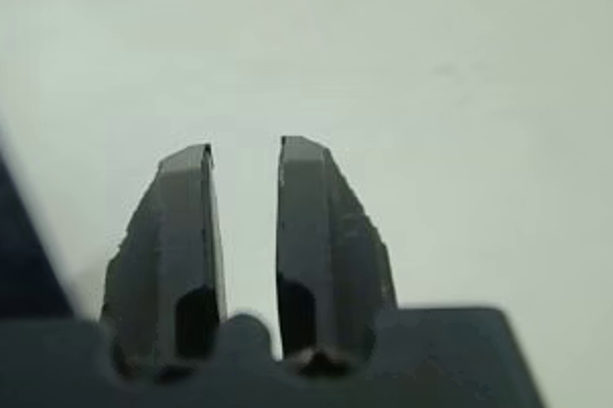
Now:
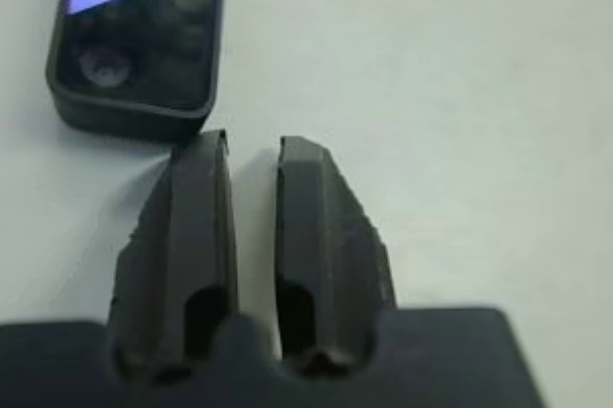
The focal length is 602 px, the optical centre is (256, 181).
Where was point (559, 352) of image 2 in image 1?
out of view
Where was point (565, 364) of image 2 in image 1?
out of view
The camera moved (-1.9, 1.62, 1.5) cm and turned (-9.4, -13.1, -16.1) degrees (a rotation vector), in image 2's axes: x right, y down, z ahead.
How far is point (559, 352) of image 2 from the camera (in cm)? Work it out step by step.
Same point in image 1: out of view, so can't triangulate
Estimated depth ≈ 12.2 cm
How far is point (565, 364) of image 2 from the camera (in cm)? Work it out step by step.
Same point in image 1: out of view, so can't triangulate
Estimated depth ≈ 12.1 cm
